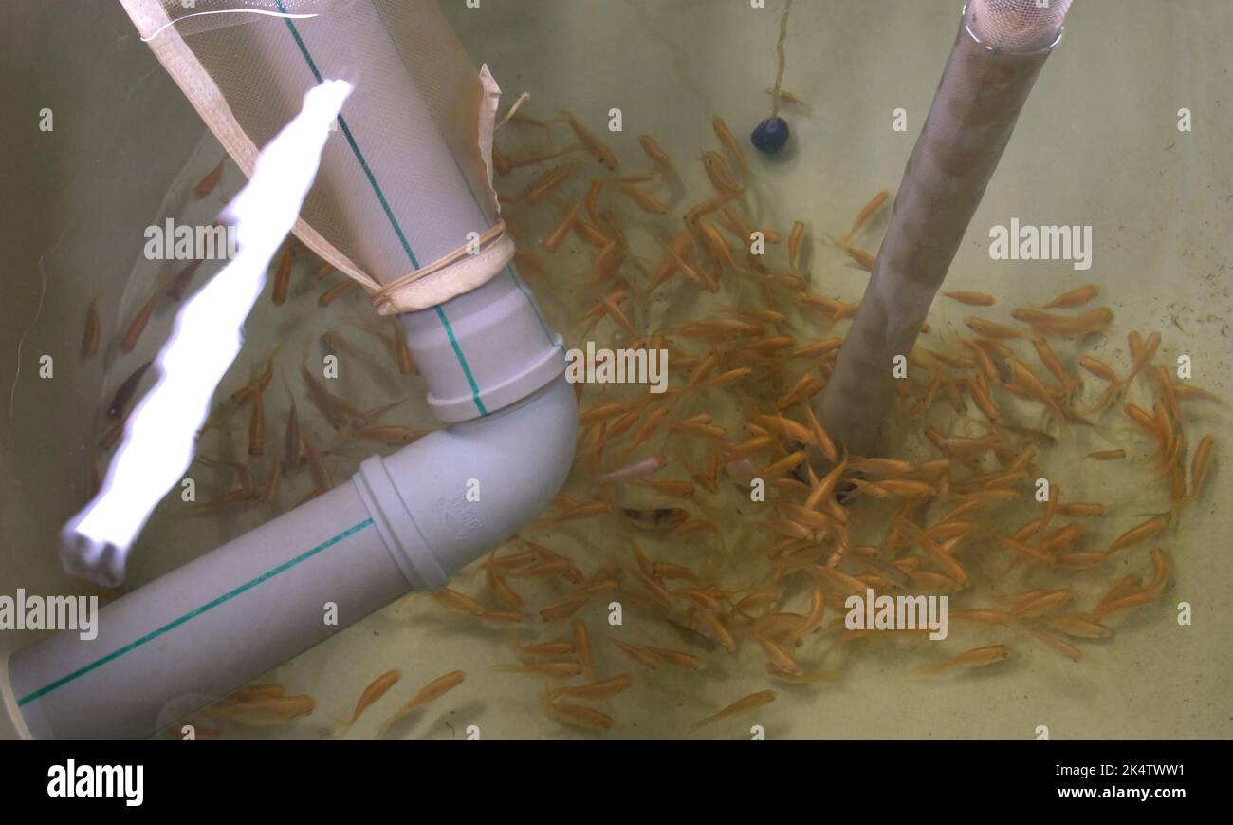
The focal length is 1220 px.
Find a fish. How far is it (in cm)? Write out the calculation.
Location: (264, 710)
Edge pixels: (205, 714), (316, 706)
Size in pixels = √((316 - 205)² + (714 - 706)²) = 111 px
Physical size ≈ 8.6 cm
Depth = focal length × physical size / size in pixels = 1220 × 8.6 / 111 = 94.5 cm
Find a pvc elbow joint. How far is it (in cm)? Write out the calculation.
Location: (482, 436)
Edge pixels: (423, 587), (519, 283)
Size in pixels = √((519 - 423)² + (587 - 283)²) = 319 px
Physical size ≈ 21.2 cm
Depth = focal length × physical size / size in pixels = 1220 × 21.2 / 319 = 81.1 cm
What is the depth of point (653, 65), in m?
1.185
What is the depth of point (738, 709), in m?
0.949
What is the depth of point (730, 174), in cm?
114.8
